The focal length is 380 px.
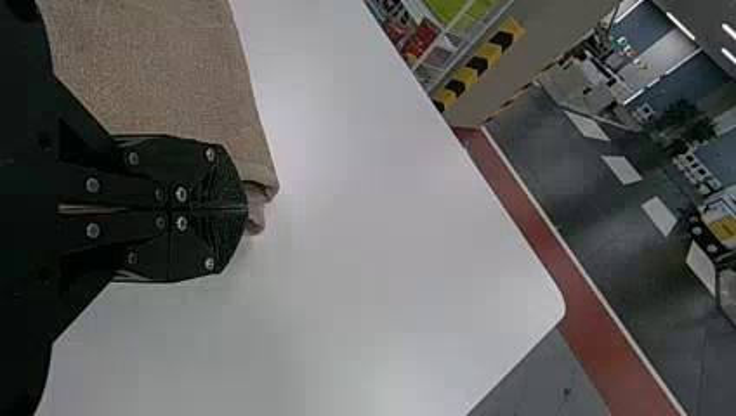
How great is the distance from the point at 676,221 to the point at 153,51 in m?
8.283

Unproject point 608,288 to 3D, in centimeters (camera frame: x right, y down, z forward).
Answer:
(184.5, 64.8, 294.1)

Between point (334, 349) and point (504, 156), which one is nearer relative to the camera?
point (334, 349)

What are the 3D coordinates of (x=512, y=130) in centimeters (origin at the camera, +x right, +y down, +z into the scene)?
(141.7, -77.1, 382.8)

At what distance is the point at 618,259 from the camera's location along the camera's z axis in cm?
352.8

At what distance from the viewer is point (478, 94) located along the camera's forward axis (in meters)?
2.609

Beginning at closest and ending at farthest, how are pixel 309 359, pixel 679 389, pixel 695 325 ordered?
pixel 309 359 → pixel 679 389 → pixel 695 325

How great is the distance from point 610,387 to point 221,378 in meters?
2.592

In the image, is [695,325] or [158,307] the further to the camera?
[695,325]

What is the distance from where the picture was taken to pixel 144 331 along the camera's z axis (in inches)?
8.50

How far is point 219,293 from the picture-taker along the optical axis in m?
0.254

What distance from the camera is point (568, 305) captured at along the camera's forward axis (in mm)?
2406

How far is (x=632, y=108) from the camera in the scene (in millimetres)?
10141

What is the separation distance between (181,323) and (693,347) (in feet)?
14.652

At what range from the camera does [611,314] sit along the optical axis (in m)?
2.723

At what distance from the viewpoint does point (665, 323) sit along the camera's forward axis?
3290 mm

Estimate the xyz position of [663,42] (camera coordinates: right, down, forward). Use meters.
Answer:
(6.812, -3.856, 8.767)

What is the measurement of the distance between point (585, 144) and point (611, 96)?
2668 mm

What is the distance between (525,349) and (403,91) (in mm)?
415

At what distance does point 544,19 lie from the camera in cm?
216.7

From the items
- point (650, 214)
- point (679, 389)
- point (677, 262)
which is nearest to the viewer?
point (679, 389)

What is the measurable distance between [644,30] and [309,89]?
1123.7cm

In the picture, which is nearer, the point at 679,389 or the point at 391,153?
the point at 391,153
